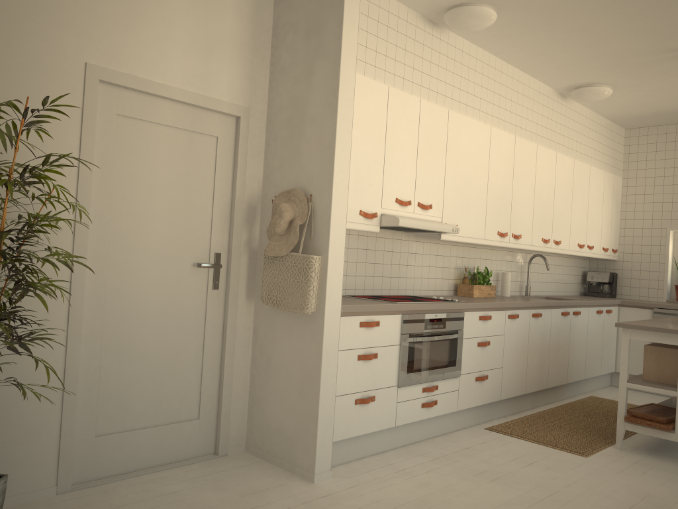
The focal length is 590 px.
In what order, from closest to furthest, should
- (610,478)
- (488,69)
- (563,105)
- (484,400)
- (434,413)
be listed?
(610,478) < (434,413) < (484,400) < (488,69) < (563,105)

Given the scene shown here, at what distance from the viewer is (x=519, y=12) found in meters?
3.92

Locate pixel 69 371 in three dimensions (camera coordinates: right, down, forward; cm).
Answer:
(-127, 57, 276)

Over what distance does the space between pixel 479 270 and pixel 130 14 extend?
358cm

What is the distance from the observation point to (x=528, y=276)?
5806 millimetres

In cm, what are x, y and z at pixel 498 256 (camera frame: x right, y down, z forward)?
(151, 6, 554)

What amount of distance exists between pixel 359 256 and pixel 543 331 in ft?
6.37

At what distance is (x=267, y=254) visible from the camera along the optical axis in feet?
10.8

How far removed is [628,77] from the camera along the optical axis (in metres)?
5.06

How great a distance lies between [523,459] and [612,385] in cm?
318

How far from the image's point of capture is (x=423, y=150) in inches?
162

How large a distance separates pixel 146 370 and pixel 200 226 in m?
0.83

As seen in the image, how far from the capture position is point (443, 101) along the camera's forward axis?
168 inches

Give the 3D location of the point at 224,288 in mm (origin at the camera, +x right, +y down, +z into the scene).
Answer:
(-663, 223, 3408)

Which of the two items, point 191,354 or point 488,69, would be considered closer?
point 191,354

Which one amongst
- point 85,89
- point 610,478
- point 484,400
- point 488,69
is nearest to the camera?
point 85,89

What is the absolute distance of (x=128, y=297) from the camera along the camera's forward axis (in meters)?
3.00

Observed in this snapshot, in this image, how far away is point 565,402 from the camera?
5.38 m

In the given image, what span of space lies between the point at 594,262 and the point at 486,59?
3.43 meters

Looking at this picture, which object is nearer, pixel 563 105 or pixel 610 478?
pixel 610 478

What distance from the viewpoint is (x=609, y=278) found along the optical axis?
666 cm

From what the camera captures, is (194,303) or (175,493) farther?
(194,303)

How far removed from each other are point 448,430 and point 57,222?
2907mm
